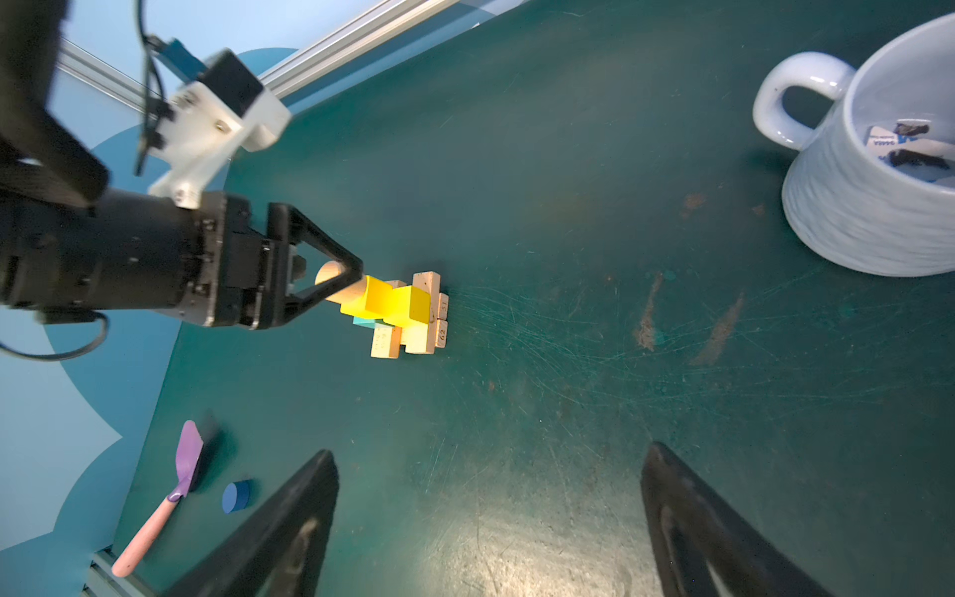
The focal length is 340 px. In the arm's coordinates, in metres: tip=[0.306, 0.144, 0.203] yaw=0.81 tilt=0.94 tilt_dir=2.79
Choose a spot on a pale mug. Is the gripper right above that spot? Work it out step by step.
Pale mug: at (868, 197)
Spot straight below the gripper: (599, 430)
Error right in the picture ≈ 0.154 m
Error up in the picture ≈ 0.104 m
Picture right, in the arm's axes = (cos(yaw), sin(yaw)) = (cos(0.81), sin(0.81)) = (0.689, 0.724)
Picture up, in the arm's axes = (-sin(yaw), cos(yaw)) = (-0.724, 0.689)
Move = error right × picture right + error up × picture up = 0.154 × (0.689, 0.724) + 0.104 × (-0.724, 0.689) = (0.031, 0.183) m
New position = tip + move = (0.306, 0.144) + (0.031, 0.183) = (0.337, 0.327) m
Length of the move = √(0.031² + 0.183²) = 0.186 m
Lined up (within 0.02 m)? 0.186 ≥ 0.02, so no
